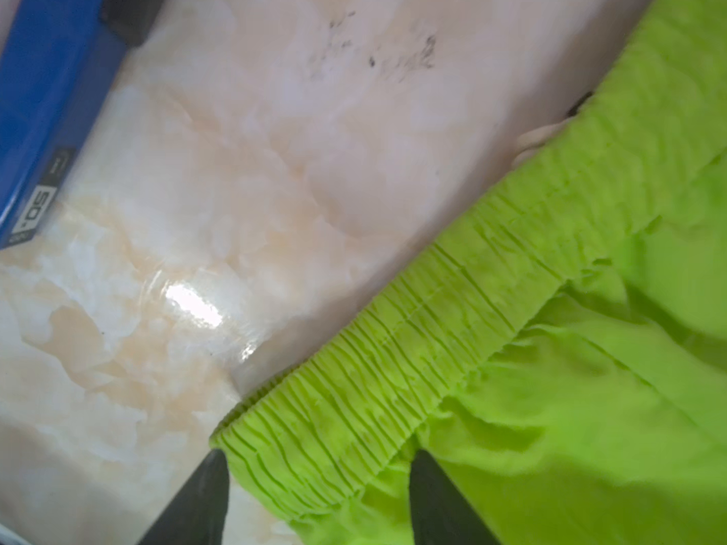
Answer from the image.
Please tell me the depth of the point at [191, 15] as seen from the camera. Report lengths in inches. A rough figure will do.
It's about 5 inches away.

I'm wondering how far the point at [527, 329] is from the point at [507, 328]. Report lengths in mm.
Somewhere around 17 millimeters.

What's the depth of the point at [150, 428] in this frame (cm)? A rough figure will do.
It's about 15 centimeters away.

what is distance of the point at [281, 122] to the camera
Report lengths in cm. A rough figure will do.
It's roughly 13 centimeters from the lens.

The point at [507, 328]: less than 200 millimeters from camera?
yes

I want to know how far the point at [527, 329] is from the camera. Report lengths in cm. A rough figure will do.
15 centimeters.

